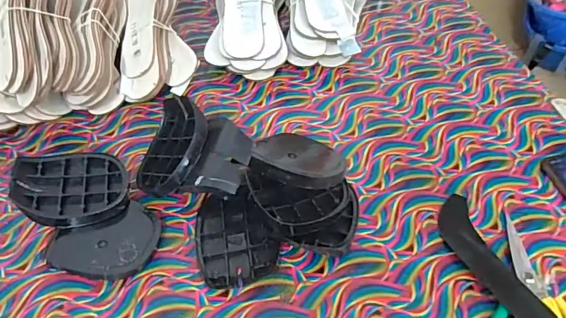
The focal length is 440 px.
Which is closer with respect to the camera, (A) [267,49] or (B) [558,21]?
(A) [267,49]

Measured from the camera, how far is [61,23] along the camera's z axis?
55.0 cm

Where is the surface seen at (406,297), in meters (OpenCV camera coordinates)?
(0.120, 0.137, 0.449)

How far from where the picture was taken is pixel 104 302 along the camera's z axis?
430 millimetres

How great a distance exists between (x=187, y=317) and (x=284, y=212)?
0.458 ft

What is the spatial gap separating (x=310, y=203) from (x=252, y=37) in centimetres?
26.9

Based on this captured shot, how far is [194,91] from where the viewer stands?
2.012ft

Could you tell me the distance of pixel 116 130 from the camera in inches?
22.28

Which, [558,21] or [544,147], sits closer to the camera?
[544,147]

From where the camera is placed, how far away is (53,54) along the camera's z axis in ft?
1.664

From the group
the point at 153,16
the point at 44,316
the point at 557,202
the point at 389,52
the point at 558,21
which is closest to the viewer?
the point at 44,316

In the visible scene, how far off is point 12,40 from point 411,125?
1.680 ft

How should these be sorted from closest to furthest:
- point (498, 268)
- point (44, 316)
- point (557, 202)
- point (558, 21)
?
point (44, 316), point (498, 268), point (557, 202), point (558, 21)

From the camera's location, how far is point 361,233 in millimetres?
489

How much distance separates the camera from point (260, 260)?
454mm

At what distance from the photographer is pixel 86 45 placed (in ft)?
1.752

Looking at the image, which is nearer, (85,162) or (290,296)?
(290,296)

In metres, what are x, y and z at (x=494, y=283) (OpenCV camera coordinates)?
(0.209, 0.123, 0.460)

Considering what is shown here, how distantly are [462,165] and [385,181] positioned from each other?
100 mm

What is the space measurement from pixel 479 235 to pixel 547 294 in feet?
0.259

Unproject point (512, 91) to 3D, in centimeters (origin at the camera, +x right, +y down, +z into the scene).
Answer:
(31.4, -9.5, 63.1)

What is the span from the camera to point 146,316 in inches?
16.63

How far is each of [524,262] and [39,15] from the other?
0.635 m
